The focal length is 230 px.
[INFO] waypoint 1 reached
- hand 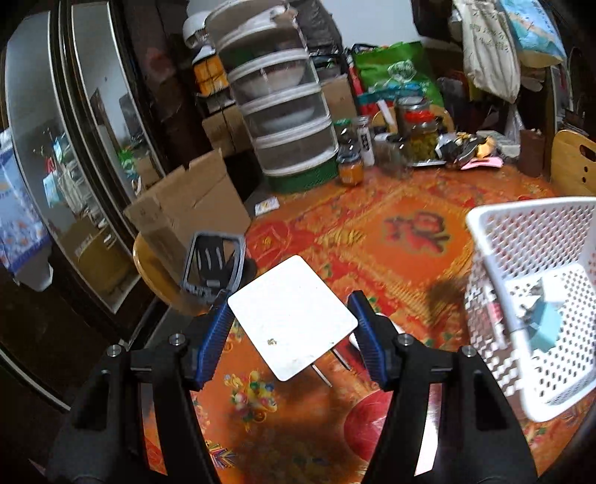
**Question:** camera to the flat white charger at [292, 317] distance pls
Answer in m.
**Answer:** ~0.103 meters.

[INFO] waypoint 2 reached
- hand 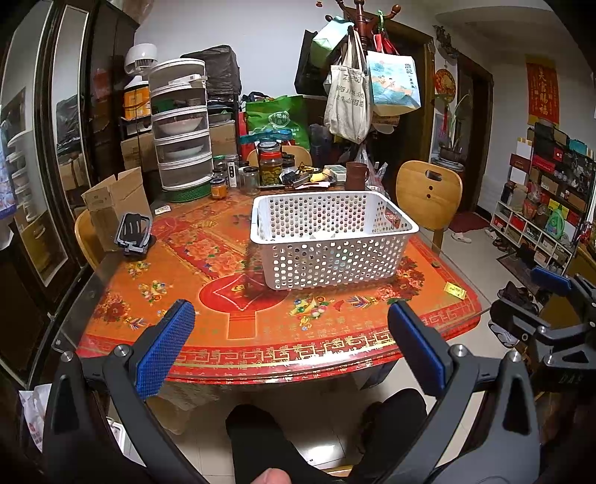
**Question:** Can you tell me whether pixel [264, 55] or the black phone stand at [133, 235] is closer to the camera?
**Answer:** The black phone stand at [133, 235].

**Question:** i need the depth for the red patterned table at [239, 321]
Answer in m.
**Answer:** ~0.379 meters.

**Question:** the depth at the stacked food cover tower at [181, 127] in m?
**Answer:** ~0.748 meters.

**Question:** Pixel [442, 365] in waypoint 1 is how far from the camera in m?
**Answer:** ~0.057 meters.

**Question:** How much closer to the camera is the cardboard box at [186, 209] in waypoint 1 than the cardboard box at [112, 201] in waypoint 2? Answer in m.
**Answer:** 0.116 meters.

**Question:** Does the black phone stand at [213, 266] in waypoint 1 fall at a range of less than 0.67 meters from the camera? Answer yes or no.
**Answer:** Yes.

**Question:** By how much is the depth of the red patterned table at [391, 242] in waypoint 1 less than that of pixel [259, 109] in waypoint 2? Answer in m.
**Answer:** 0.937 meters.

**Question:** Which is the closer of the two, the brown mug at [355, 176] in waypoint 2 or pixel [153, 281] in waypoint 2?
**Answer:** Pixel [153, 281] in waypoint 2.

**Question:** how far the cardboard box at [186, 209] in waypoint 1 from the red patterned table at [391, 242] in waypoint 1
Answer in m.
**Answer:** ~0.360 meters.

